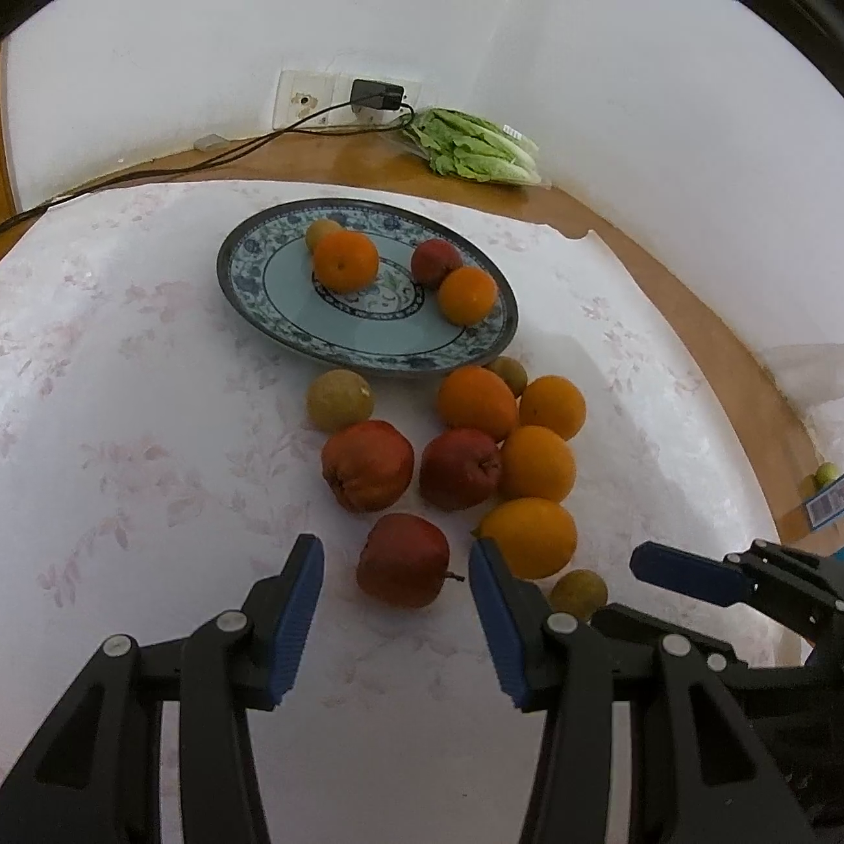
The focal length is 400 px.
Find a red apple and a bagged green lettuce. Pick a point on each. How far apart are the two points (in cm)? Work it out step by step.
Red apple: at (404, 560), depth ~ 11.8 cm
Bagged green lettuce: at (475, 147), depth ~ 40.0 cm
Gap in the image plane ~ 42.9 cm
Depth gap = 40.0 - 11.8 = 28.2 cm
Distance = sqrt(gap in the image plane**2 + depth gap**2) = sqrt(42.9**2 + 28.2**2) = 51.3 cm
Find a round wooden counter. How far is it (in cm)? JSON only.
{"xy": [665, 285], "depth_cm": 45.4}
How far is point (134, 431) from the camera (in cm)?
14.2
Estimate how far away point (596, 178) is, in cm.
51.3
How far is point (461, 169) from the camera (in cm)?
41.0
